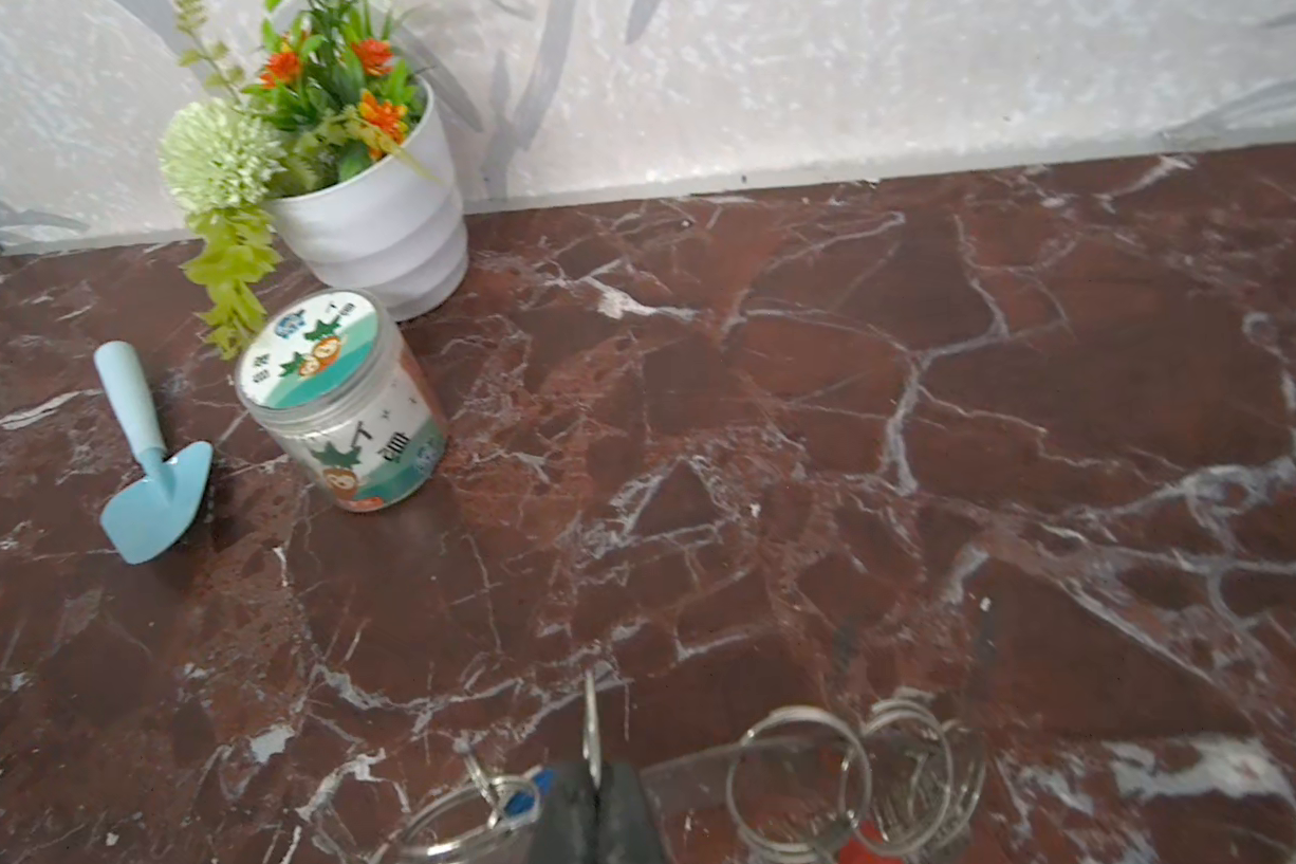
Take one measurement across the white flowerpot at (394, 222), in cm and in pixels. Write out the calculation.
Actual size ≈ 10.4 cm
Edges: (319, 277), (456, 179)
Size in pixels = √((456 − 319)² + (277 − 179)²) = 168 px
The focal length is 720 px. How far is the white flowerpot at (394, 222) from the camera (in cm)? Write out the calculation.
Distance from the camera = focal length × actual size ÷ size in pixels = 720 × 10.4 ÷ 168 = 44.6 cm
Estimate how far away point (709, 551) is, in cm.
34.3
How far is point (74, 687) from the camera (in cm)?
38.3
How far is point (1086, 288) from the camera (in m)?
0.384
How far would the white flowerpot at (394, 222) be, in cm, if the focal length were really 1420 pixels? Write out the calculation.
Distance from the camera = focal length × actual size ÷ size in pixels = 1420 × 10.4 ÷ 168 = 87.9 cm
